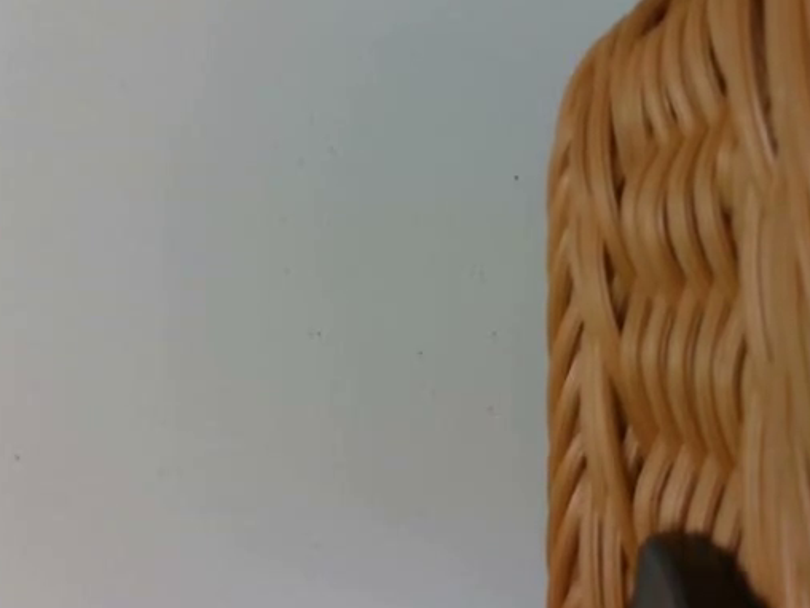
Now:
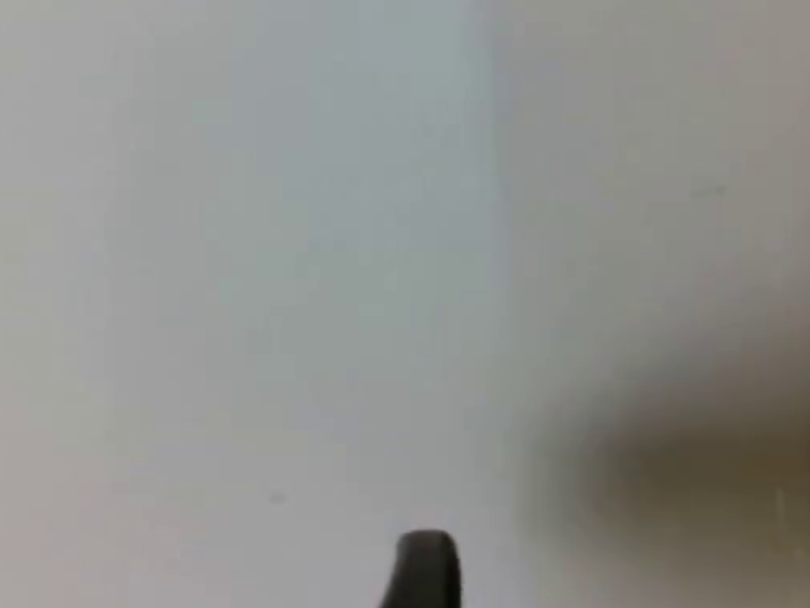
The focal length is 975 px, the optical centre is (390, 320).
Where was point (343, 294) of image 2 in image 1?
[113, 366]
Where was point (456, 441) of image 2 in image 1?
[165, 469]
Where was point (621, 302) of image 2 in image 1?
[278, 402]
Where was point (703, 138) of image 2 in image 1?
[335, 319]
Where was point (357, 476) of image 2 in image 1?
[99, 480]
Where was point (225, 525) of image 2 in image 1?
[6, 497]
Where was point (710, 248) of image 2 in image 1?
[332, 381]
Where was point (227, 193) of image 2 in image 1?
[55, 294]
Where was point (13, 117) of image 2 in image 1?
out of view
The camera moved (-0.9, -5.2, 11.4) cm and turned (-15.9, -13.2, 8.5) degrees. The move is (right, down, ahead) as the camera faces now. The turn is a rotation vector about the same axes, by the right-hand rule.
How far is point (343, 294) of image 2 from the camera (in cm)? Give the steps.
In image 1: (113, 366)
Lens distortion: small
With the camera's turn undone = (113, 366) rotated by (15.9, 13.2, -8.5) degrees = (332, 118)
Disparity in y = 118 - 294 = -176 px
Pixels from centre = 118 - 320 = -202 px
Depth = (focal length · move down - pixels from centre · move ahead) / disparity = (975 · (-5.2) - (-202) · 11.4) / (-176) = (-5070 - (-2302.8)) / (-176) = -2767.2 / (-176) = 15.7 cm
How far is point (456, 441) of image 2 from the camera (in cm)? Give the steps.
In image 1: (165, 469)
Lens distortion: small
With the camera's turn undone = (165, 469) rotated by (15.9, 13.2, -8.5) degrees = (398, 210)
Disparity in y = 210 - 441 = -231 px
Pixels from centre = 210 - 320 = -110 px
Depth = (focal length · move down - pixels from centre · move ahead) / disparity = (975 · (-5.2) - (-110) · 11.4) / (-231) = (-5070 - (-1254)) / (-231) = -3816 / (-231) = 16.5 cm
